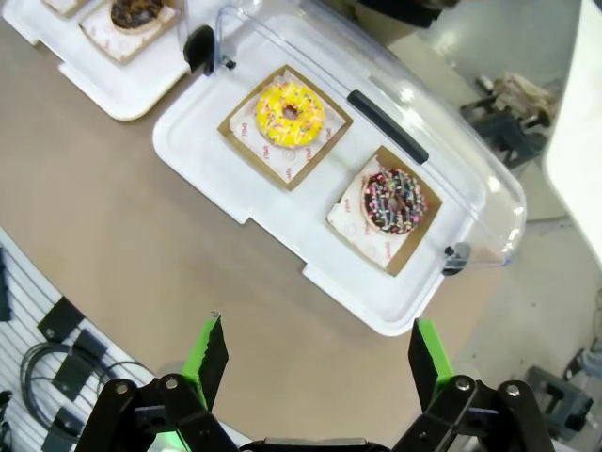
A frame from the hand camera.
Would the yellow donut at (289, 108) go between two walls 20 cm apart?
Yes
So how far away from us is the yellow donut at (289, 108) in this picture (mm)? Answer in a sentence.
Along the camera's viewing axis, the yellow donut at (289, 108) is 455 mm out.
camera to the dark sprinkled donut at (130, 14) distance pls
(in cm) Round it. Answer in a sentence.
The dark sprinkled donut at (130, 14) is at a depth of 40 cm.
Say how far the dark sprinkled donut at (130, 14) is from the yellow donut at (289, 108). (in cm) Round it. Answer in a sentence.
Going straight from the dark sprinkled donut at (130, 14) to the yellow donut at (289, 108) covers 30 cm.
